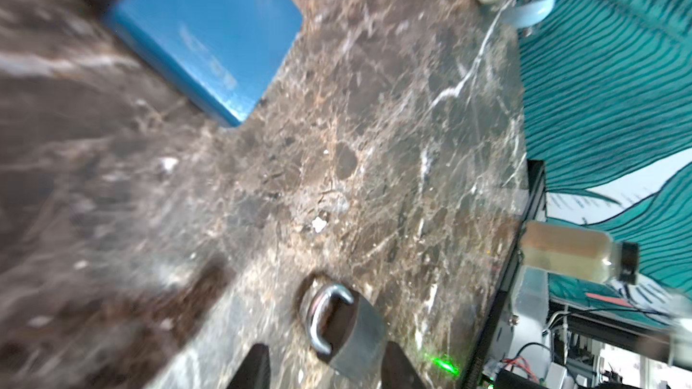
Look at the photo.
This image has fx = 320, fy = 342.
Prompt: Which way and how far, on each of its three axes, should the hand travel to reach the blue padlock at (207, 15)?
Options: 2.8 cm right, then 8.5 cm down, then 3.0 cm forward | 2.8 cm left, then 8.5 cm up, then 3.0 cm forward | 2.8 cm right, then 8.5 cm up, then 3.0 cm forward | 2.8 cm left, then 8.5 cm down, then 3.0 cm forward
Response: 2.8 cm left, then 8.5 cm up, then 3.0 cm forward

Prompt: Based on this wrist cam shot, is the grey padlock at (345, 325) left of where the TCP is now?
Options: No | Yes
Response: No

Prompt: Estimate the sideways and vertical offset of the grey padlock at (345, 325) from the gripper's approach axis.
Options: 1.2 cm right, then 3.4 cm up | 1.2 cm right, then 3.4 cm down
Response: 1.2 cm right, then 3.4 cm down

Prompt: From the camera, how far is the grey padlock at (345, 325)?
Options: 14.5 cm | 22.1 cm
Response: 14.5 cm

